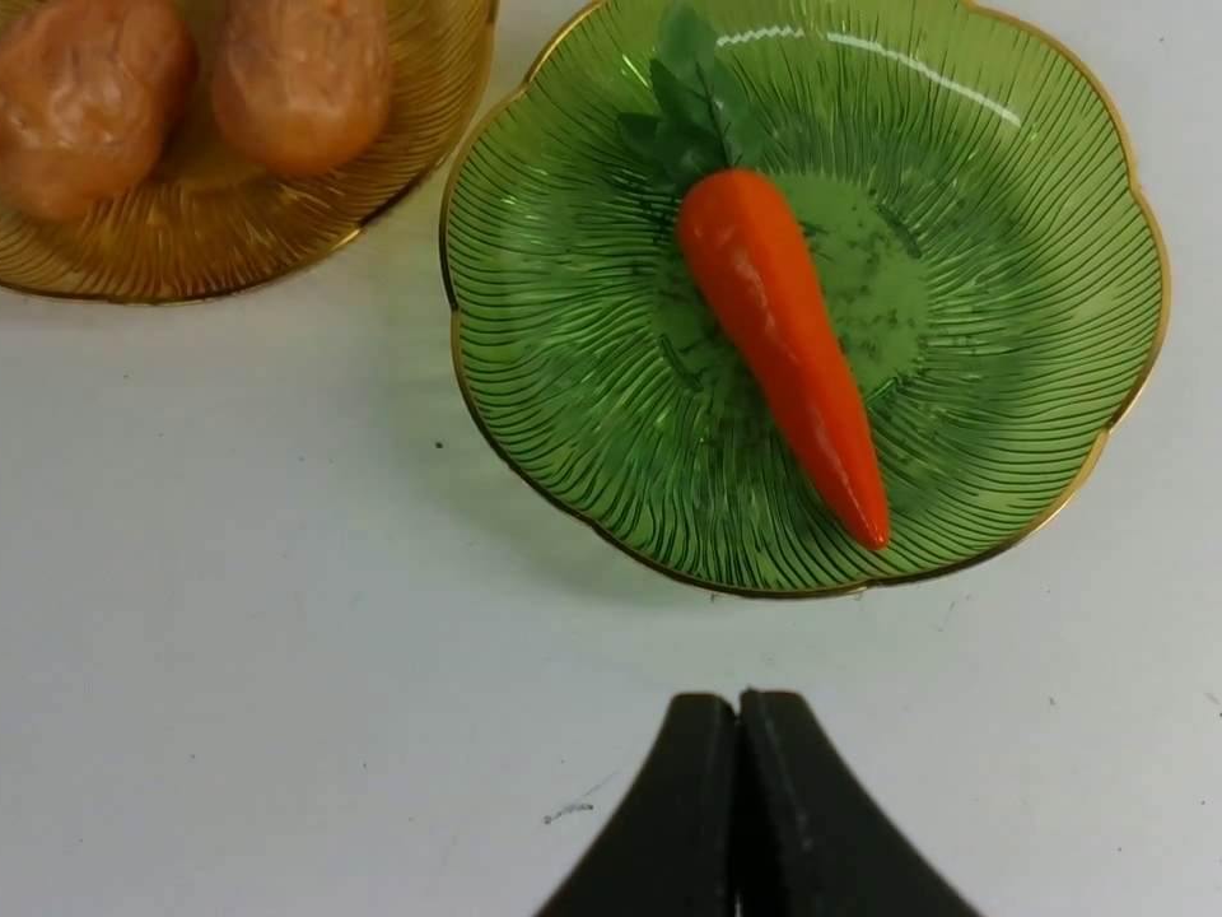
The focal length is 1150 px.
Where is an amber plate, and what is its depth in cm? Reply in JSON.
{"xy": [218, 227], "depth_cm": 40.5}
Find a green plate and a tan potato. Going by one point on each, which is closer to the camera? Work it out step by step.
Green plate: at (947, 157), depth ≈ 41.8 cm
Tan potato: at (302, 49), depth ≈ 37.5 cm
Compare the depths: 37.5 < 41.8
Closer: tan potato
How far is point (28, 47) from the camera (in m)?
0.366
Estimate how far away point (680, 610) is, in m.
0.395
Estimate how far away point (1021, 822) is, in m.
0.380
